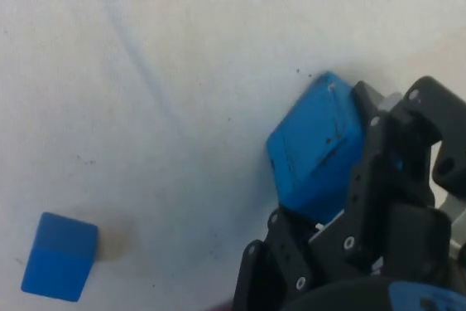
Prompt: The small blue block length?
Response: Approx. 0.040 meters.

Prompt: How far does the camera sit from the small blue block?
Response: Approx. 0.240 meters.

